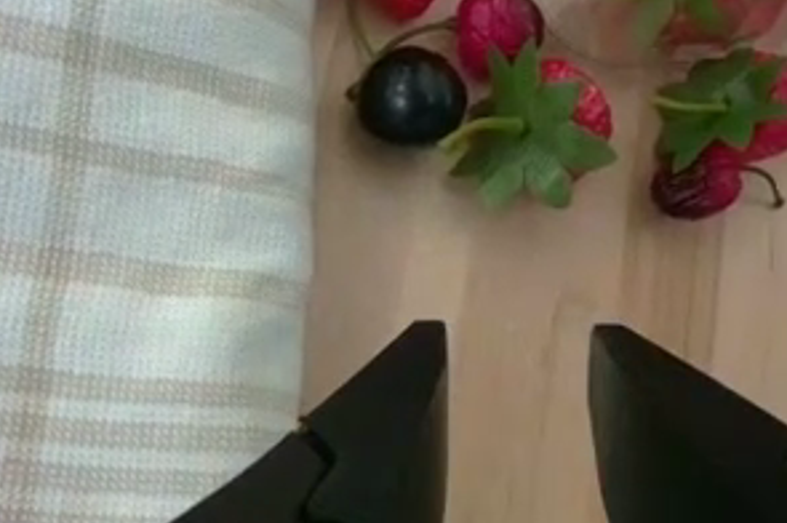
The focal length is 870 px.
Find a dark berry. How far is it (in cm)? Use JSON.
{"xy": [412, 100], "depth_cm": 19.7}
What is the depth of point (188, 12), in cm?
16.8
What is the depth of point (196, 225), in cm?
16.7
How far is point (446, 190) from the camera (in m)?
0.22
